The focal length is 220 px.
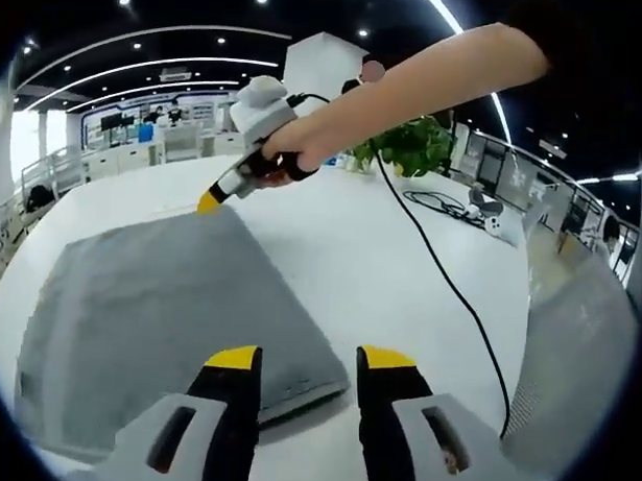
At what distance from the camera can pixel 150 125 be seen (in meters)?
2.114

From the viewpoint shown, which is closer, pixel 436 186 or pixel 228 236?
pixel 228 236

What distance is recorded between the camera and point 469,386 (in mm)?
140

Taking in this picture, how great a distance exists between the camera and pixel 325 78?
2.715m

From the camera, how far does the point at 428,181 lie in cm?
110.0

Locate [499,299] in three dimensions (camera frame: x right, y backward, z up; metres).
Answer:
(0.291, -0.263, -0.093)

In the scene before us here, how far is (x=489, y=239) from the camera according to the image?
495 millimetres

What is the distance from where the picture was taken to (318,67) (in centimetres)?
262.3

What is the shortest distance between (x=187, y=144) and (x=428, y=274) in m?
2.746

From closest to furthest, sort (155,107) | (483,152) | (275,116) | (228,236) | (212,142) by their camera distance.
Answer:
(275,116) → (228,236) → (212,142) → (155,107) → (483,152)

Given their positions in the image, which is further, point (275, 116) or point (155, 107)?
point (155, 107)

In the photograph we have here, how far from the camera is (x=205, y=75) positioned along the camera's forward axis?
4.109 meters

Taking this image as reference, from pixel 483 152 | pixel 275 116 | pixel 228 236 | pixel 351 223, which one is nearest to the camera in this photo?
pixel 275 116

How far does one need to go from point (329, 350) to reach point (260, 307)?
81 millimetres

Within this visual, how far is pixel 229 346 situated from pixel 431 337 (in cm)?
19.8

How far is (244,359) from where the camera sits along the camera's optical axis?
87 mm

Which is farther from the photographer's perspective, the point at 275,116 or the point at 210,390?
the point at 275,116

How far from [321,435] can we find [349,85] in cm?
193.3

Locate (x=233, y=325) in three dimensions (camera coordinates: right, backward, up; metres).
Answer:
(-0.079, -0.179, -0.076)

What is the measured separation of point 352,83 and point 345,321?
5.965ft

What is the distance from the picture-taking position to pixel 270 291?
0.226 meters

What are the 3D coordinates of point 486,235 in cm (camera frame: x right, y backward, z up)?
(49.4, -52.5, 2.0)

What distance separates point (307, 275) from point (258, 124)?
190mm
